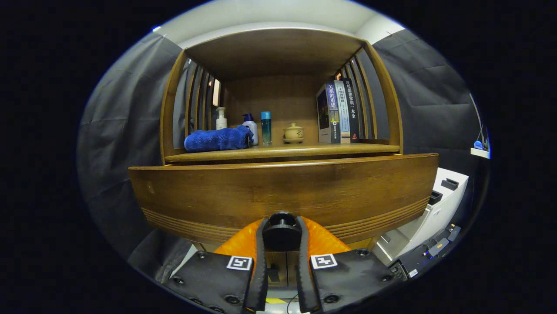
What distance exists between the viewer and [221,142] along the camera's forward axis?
1.069 feet

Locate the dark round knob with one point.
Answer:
(282,230)

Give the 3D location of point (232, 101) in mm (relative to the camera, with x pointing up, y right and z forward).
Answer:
(330, -232, 591)

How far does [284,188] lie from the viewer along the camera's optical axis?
0.151 metres

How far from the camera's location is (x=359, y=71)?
321 mm

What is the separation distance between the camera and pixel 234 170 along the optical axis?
150mm

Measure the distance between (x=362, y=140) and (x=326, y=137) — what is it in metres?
0.130

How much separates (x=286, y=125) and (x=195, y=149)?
15.74 inches

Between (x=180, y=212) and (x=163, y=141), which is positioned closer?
(x=180, y=212)

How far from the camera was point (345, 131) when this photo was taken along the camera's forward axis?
421mm

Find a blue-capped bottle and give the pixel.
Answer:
(250,126)

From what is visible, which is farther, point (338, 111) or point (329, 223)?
point (338, 111)

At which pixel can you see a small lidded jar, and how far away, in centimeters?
(293, 132), 52.4 centimeters

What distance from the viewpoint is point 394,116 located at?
239 millimetres

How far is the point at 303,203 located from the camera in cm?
15.3

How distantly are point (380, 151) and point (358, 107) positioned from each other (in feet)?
0.788

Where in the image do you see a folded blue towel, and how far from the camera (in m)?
[217,138], 0.321 m

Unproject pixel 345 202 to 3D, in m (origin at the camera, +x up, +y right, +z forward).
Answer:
(-0.055, 0.077, 0.153)

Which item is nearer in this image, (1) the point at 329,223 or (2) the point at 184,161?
(1) the point at 329,223

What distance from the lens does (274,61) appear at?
0.426 metres

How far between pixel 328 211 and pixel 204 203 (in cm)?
15.3

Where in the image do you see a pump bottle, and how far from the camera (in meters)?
(221,118), 0.523 meters
